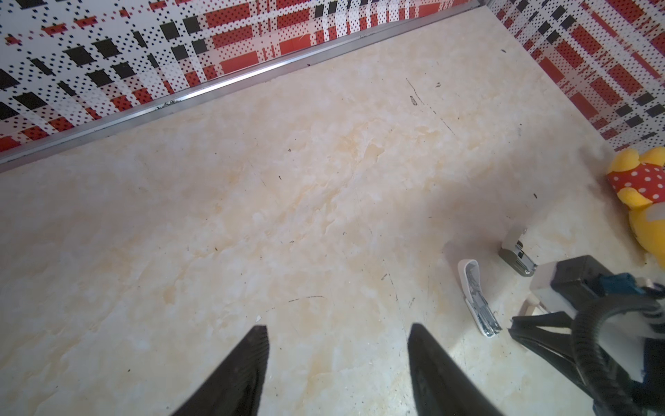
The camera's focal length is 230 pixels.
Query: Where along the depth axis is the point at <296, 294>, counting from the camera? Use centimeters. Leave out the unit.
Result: 31.8
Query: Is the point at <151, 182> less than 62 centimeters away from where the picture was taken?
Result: yes
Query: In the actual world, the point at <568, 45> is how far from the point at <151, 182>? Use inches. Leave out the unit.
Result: 36.0
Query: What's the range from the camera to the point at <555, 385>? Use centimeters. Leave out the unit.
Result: 34.2
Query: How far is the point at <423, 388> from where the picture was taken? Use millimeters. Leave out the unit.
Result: 79
